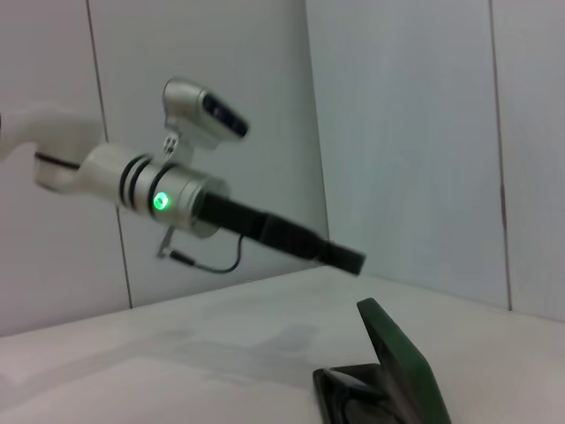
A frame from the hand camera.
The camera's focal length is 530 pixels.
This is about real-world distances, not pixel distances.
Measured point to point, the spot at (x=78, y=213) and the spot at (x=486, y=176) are 21.9in apart.
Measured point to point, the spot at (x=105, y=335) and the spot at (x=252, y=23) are 21.0in apart.
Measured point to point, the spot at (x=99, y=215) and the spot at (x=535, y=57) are 23.7in apart.
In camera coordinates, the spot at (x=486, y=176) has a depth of 26.3in.
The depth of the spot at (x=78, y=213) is 30.1in.
